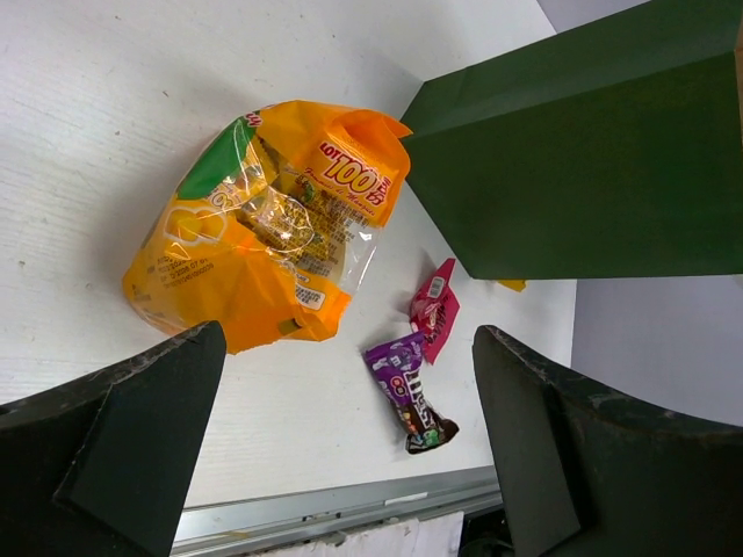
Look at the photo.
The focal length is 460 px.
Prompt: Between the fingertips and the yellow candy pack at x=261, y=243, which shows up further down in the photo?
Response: the fingertips

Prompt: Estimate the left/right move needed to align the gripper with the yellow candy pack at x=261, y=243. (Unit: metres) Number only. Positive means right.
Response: -0.052

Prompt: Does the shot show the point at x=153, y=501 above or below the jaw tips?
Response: below

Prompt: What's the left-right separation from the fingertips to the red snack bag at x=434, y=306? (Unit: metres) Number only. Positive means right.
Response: 0.076

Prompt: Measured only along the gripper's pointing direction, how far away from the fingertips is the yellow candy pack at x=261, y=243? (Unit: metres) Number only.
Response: 0.097

